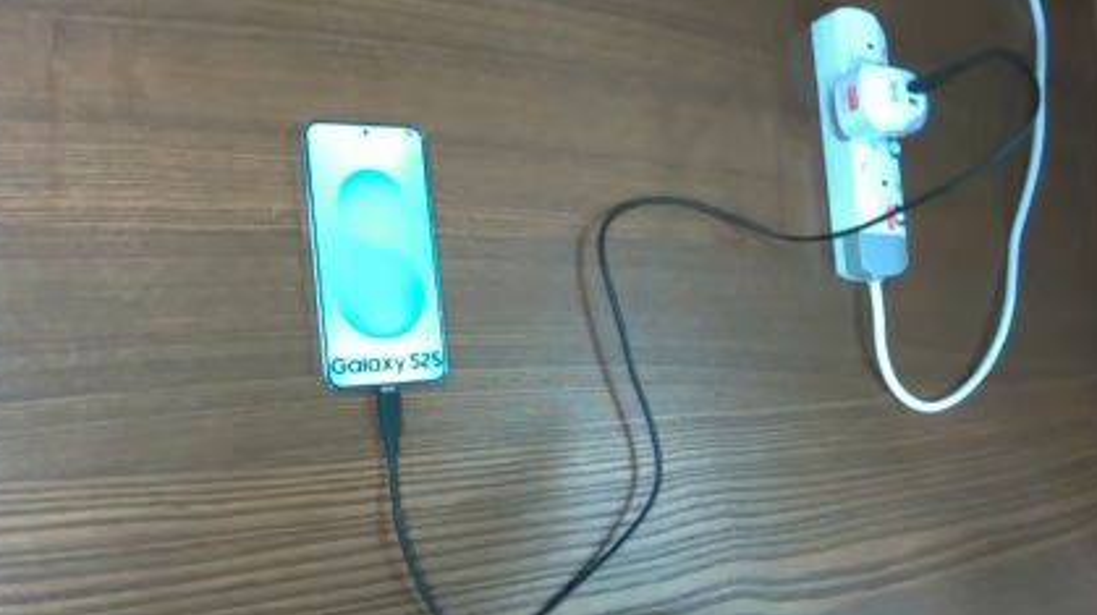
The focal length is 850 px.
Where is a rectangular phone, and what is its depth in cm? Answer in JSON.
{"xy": [365, 160], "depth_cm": 46.7}
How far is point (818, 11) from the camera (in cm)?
66.1
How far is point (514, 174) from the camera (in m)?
0.52
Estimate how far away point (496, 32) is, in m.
0.52
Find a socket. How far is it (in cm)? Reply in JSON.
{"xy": [846, 40], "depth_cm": 63.6}
